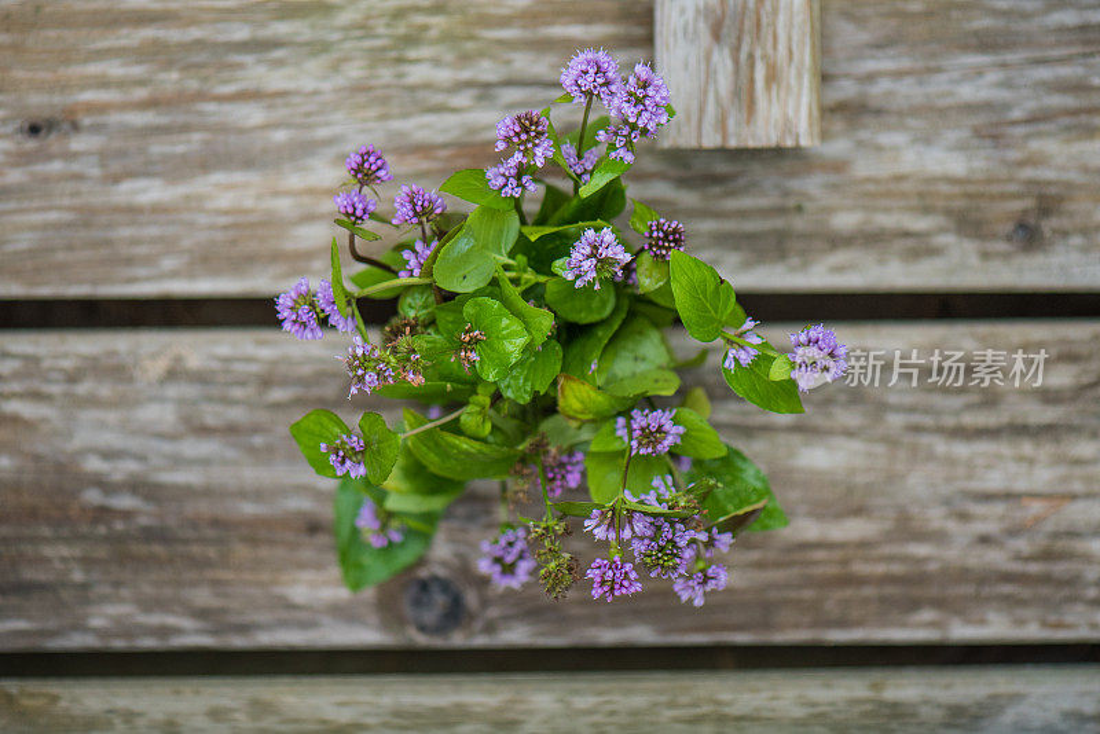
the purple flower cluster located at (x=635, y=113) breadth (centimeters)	1.8
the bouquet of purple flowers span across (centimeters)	16.7
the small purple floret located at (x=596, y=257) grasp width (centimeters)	2.0
